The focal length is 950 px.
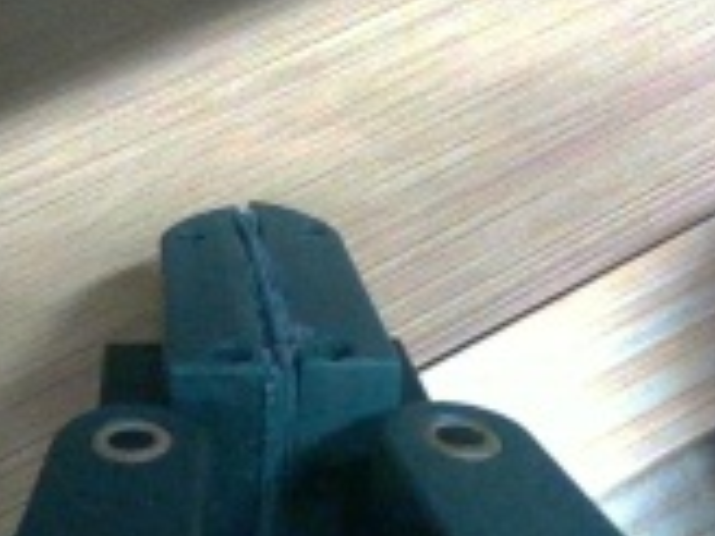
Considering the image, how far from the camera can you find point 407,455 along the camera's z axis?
0.232 feet

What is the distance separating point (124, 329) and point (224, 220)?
27 millimetres

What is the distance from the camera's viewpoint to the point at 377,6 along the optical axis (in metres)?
0.143

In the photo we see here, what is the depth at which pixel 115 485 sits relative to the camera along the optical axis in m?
0.064

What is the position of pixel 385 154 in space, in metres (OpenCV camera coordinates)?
(0.003, -0.015, 0.131)

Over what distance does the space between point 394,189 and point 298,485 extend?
0.058m

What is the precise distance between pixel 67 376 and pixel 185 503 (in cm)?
5.3

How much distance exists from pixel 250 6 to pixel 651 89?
57 mm

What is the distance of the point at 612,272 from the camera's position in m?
0.126

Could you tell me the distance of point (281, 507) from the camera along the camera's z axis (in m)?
0.079

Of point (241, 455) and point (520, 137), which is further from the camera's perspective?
point (520, 137)

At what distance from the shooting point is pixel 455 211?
0.128 m

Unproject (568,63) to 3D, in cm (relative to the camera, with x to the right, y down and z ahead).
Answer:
(2.8, -2.9, 14.1)

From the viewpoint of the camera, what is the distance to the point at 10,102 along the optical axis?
0.423 feet

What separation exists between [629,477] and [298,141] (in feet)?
0.189

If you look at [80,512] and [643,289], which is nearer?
[80,512]

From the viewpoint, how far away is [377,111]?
0.440 ft

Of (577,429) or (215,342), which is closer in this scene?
(215,342)

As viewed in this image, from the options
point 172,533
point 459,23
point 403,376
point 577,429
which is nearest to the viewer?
point 172,533

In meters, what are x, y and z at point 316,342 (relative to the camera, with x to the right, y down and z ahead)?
(-0.004, 0.006, 0.078)

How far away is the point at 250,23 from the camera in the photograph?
140 millimetres

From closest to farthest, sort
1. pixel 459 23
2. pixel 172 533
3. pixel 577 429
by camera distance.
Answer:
pixel 172 533, pixel 577 429, pixel 459 23

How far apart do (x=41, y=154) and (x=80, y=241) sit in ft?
0.050
